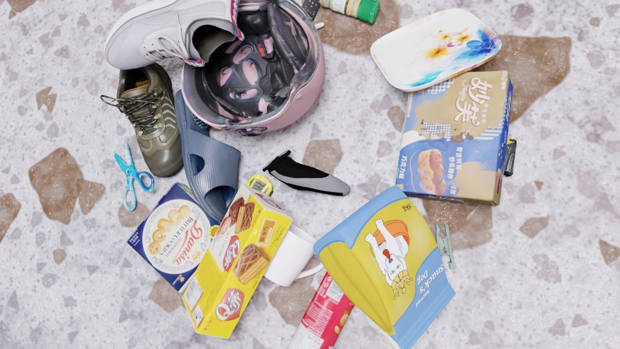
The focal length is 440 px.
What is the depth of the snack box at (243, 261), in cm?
74.2
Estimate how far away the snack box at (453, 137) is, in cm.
72.6
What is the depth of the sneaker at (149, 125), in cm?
80.9
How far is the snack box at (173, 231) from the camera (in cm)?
81.6
